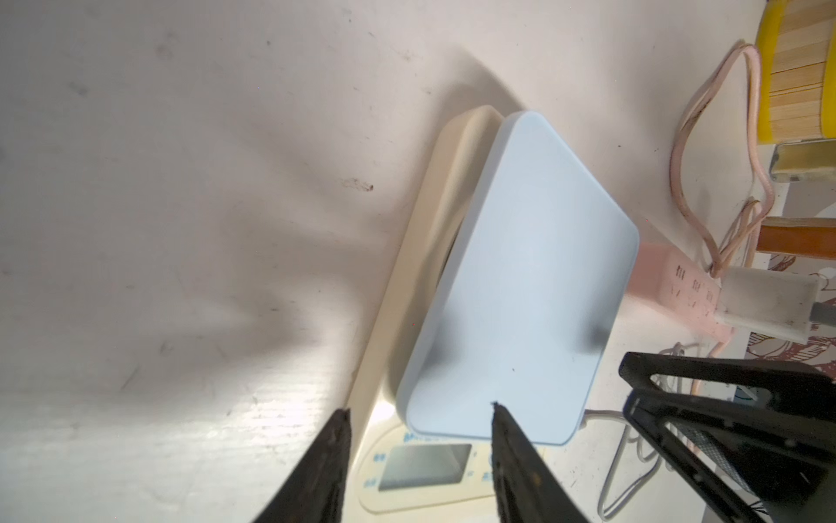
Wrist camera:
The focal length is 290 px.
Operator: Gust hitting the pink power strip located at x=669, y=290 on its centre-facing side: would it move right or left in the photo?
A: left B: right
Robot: B
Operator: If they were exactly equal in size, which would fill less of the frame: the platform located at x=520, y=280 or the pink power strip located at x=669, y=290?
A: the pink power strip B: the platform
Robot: A
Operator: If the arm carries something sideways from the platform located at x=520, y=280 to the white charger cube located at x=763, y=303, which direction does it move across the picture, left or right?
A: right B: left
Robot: A
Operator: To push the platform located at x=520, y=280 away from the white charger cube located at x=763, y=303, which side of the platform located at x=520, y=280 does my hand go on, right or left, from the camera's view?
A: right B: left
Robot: A
